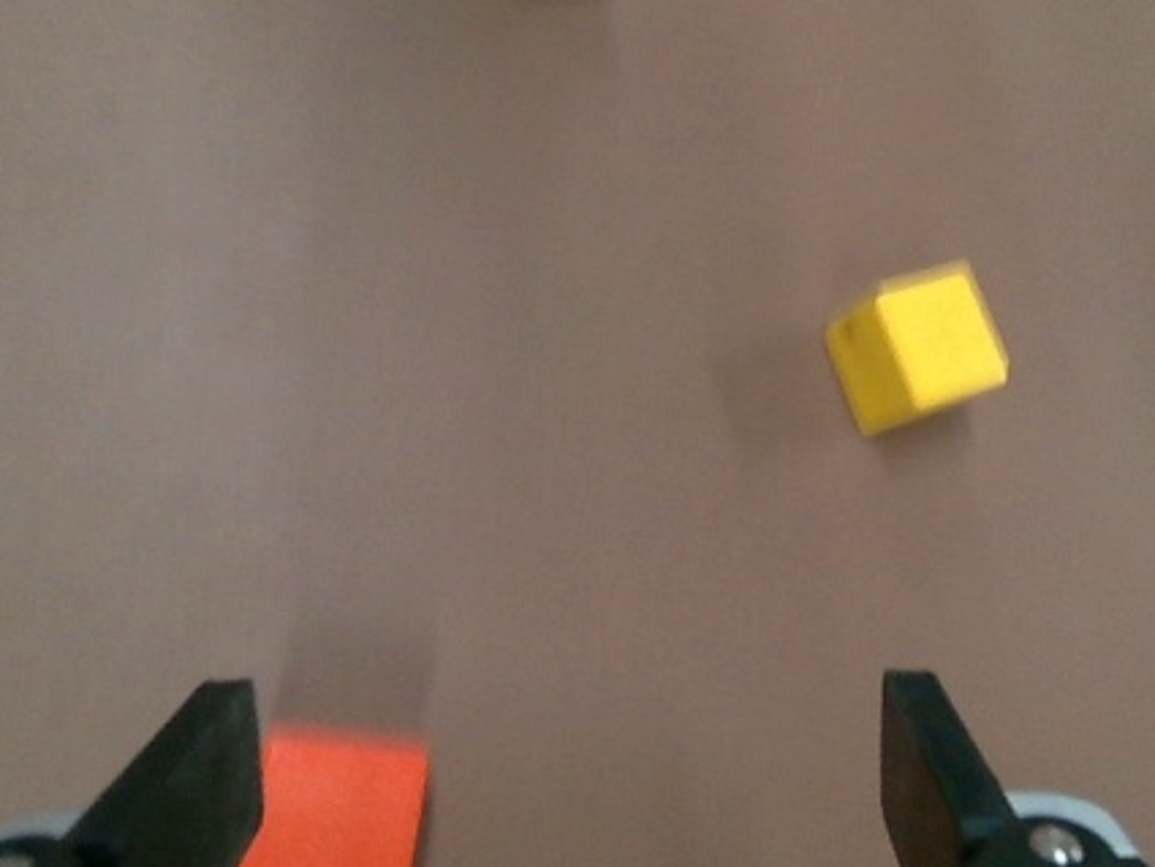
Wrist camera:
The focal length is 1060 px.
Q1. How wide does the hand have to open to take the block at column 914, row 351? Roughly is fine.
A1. 3 inches

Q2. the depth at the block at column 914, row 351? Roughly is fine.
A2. 17 inches

